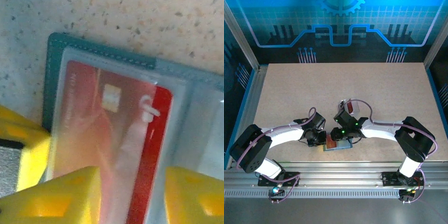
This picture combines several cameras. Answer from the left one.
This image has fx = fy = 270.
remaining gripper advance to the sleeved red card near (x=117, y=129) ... 3.0 centimetres.
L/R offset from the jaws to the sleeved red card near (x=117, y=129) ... 0.6 centimetres to the left.
